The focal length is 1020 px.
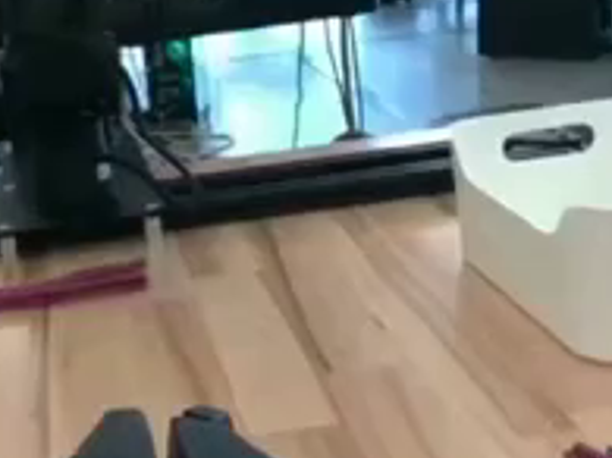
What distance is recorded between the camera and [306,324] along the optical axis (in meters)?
0.58

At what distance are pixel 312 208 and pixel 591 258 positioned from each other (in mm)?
292

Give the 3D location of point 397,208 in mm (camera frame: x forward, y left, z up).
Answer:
(760, -60, 14)

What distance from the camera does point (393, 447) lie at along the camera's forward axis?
46.0 centimetres

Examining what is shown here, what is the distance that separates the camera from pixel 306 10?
3.733ft

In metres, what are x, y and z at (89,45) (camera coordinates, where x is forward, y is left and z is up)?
(0.694, 0.149, 0.127)

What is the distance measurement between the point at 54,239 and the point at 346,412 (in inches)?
12.48

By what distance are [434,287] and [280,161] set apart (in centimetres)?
23.8

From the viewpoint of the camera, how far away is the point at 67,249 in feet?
2.33

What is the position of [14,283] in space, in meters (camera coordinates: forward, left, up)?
(0.659, 0.194, -0.036)

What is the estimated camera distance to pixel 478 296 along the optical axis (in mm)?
606

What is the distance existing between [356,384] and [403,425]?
4.3 centimetres

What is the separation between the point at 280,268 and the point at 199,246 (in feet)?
0.24

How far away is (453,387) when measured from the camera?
50.8 centimetres

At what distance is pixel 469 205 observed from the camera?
2.085ft

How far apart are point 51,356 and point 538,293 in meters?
0.26

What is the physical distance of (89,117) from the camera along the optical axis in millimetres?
732

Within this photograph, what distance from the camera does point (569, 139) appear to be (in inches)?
27.12
